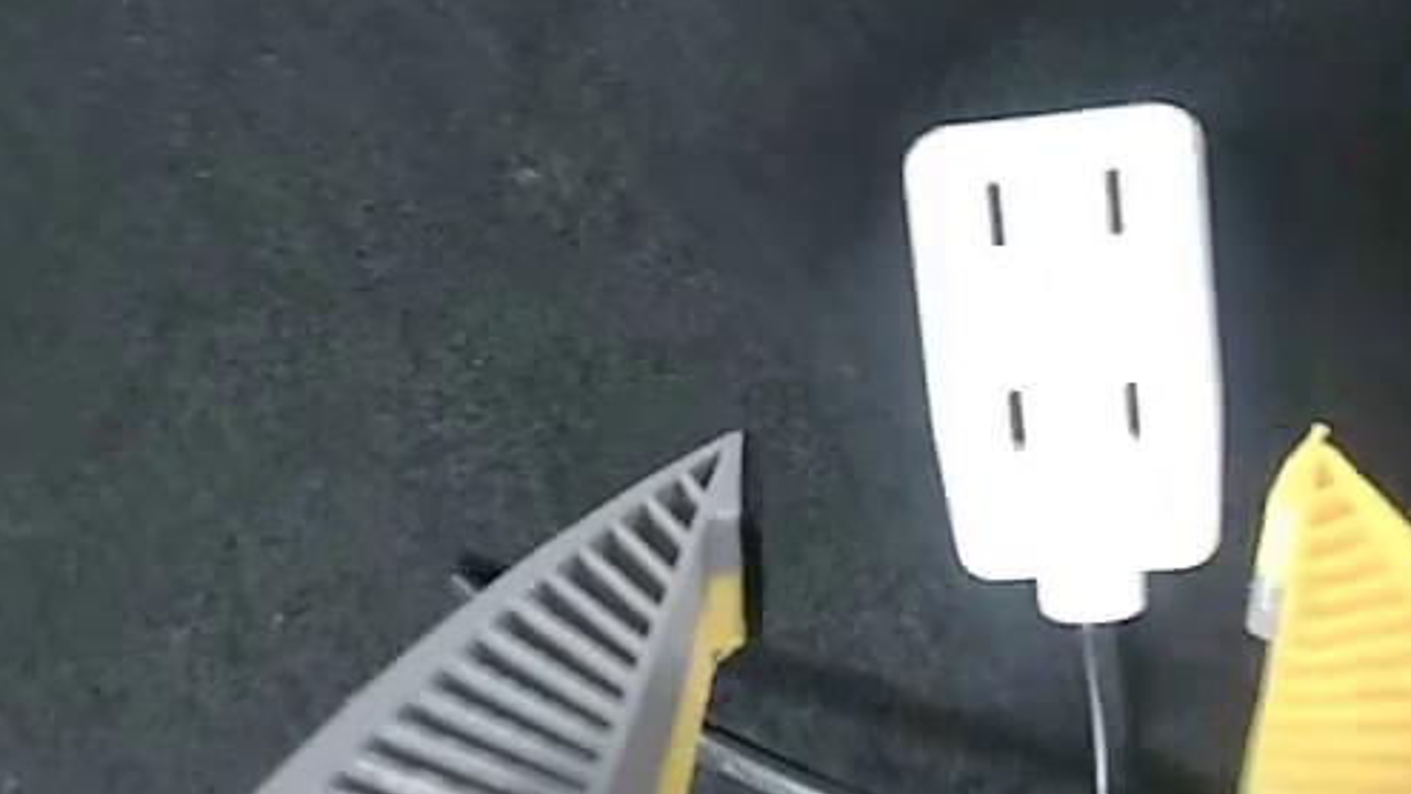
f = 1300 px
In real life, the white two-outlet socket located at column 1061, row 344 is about 48mm long.
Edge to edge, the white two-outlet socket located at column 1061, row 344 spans 28mm.
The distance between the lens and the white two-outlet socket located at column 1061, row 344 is 124mm.
